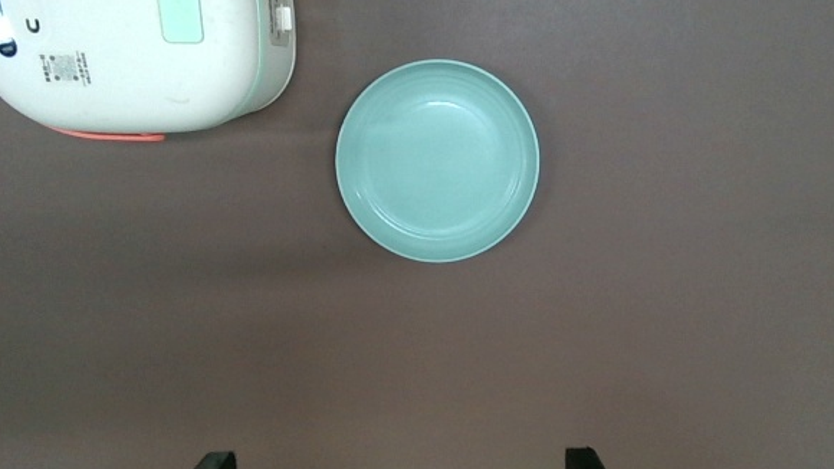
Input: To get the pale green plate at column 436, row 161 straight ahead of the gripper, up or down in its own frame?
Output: up
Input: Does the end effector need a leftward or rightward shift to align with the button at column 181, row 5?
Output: left
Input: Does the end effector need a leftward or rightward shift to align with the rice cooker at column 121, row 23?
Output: left
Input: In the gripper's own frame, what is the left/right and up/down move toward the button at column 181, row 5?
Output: 6.1 inches to the left and 7.2 inches up
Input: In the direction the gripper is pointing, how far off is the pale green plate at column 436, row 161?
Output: around 16.4 inches
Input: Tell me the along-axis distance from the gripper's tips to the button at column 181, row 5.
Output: around 8.4 inches
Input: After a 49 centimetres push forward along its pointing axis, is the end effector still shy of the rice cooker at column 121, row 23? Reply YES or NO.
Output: NO
